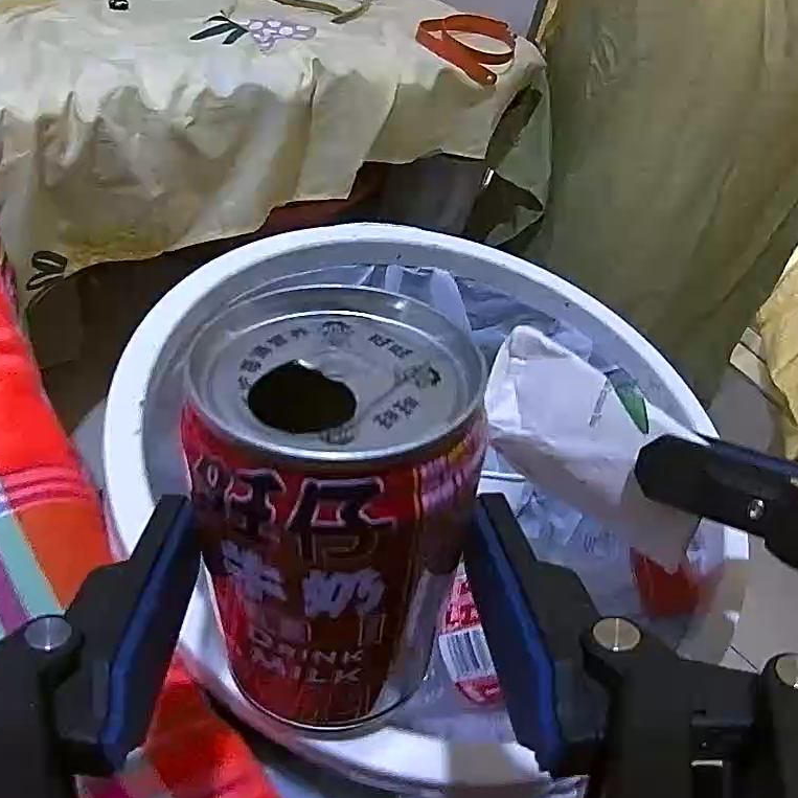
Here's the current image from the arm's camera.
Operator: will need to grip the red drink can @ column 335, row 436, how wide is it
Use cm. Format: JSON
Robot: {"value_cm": 4.3}
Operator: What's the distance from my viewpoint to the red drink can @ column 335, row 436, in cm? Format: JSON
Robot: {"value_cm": 8.6}
